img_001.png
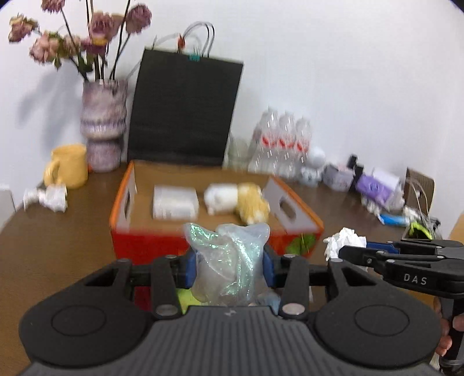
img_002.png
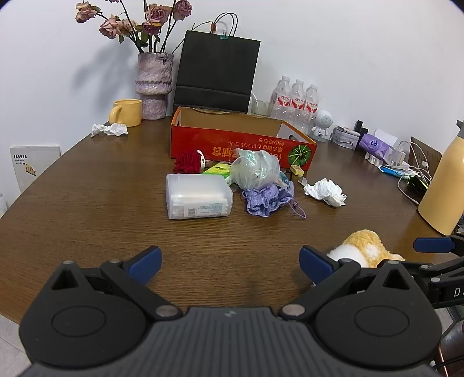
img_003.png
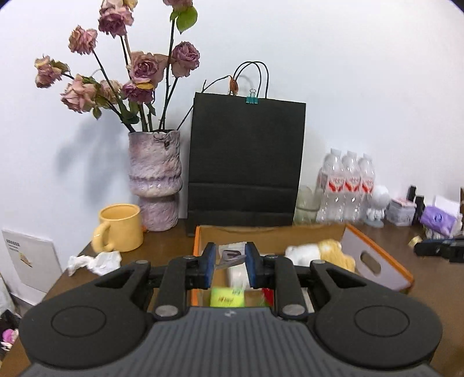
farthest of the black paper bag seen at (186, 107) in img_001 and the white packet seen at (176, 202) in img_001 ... the black paper bag
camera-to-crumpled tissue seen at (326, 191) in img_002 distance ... 14.8 inches
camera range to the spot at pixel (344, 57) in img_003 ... 20.2 inches
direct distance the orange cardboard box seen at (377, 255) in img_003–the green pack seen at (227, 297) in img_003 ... 11.2 inches
